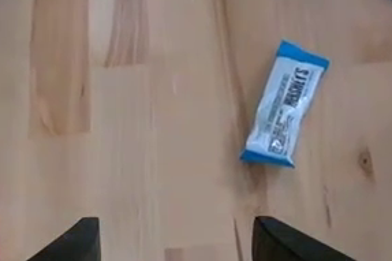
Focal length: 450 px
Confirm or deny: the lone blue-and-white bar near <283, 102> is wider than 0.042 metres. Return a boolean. False
